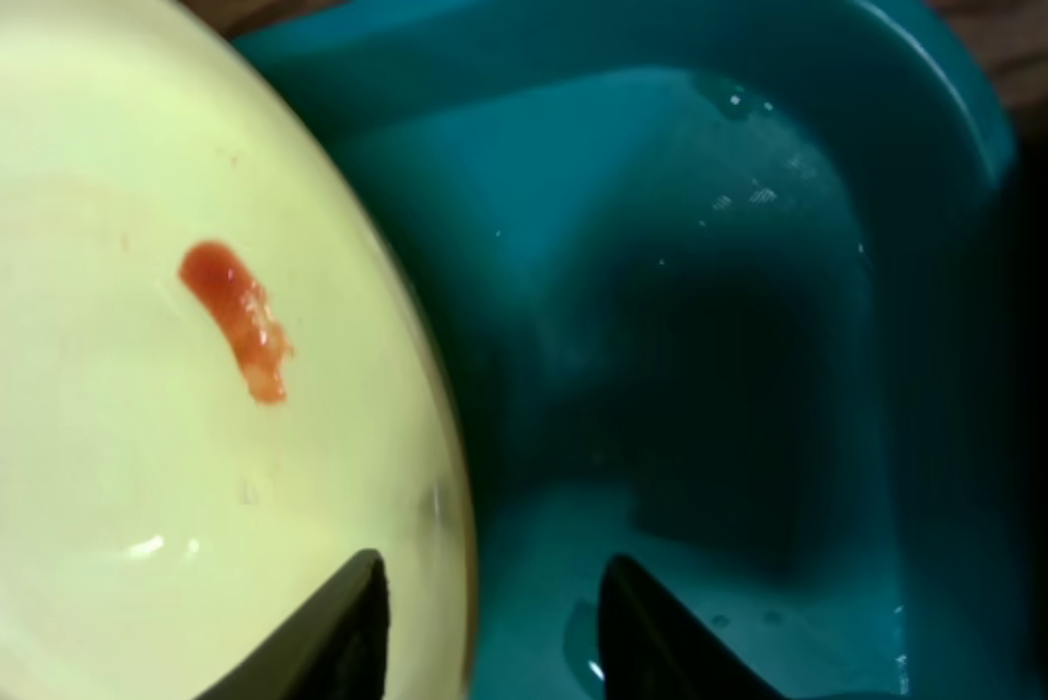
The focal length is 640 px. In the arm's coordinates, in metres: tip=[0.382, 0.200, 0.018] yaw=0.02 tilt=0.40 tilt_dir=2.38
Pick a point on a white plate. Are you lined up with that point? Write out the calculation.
White plate: pixel (117, 511)
Where the gripper would land: (525, 527)
Offset right in the image ≈ -0.084 m
Offset up in the image ≈ -0.004 m
Image right, in the arm's axes = (cos(yaw), sin(yaw)) = (cos(0.02), sin(0.02)) = (1.000, 0.020)
Image up, in the arm's axes = (-sin(yaw), cos(yaw)) = (-0.020, 1.000)
Move = offset right × image right + offset up × image up = -0.084 × (1.000, 0.020) + (-0.004) × (-0.020, 1.000) = (-0.084, -0.006) m
Target = tip + move = (0.382, 0.200) + (-0.084, -0.006) = (0.298, 0.194) m
Length of the move = √((-0.084)² + (-0.006)²) = 0.084 m
Lined up (within 0.02 m)? 0.084 ≥ 0.02, so no
